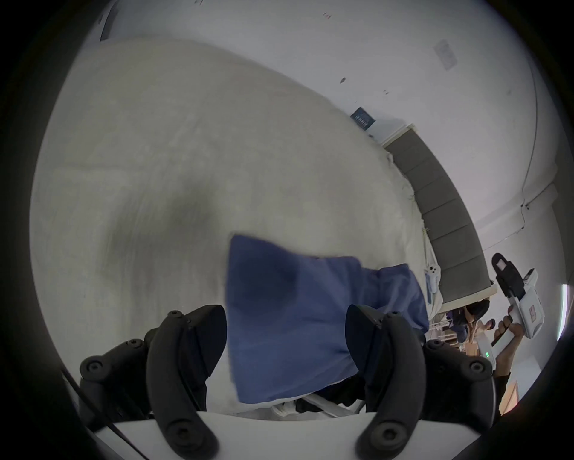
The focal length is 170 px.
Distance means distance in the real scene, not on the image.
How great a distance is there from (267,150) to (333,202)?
0.532ft

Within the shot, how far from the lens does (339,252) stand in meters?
0.282

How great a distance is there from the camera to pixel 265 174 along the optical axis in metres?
0.251

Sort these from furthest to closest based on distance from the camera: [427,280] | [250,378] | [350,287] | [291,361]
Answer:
[427,280]
[350,287]
[291,361]
[250,378]

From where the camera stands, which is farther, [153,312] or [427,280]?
[427,280]

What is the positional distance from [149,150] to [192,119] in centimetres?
9.6

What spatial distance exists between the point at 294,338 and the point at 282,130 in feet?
1.253

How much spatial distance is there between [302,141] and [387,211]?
0.358 meters

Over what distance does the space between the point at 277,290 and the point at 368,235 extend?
0.894 ft

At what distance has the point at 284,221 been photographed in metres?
0.236

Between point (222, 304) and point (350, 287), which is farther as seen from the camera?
point (350, 287)

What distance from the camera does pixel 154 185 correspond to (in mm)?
148

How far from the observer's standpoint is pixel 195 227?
16.3 centimetres

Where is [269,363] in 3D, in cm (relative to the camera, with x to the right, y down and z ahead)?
(-2.0, 14.6, 14.9)

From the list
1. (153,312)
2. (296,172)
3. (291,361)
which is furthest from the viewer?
(296,172)

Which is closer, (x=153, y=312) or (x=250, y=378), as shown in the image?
(x=153, y=312)

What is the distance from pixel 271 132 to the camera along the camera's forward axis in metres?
0.305

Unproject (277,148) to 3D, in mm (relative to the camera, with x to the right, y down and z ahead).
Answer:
(-19, -154, 293)

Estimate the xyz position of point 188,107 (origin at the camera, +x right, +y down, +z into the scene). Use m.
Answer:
(-0.173, -0.215, 0.210)

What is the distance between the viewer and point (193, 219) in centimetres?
16.5

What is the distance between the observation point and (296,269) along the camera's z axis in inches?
8.27

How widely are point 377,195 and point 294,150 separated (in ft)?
1.114

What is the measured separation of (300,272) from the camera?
0.691ft
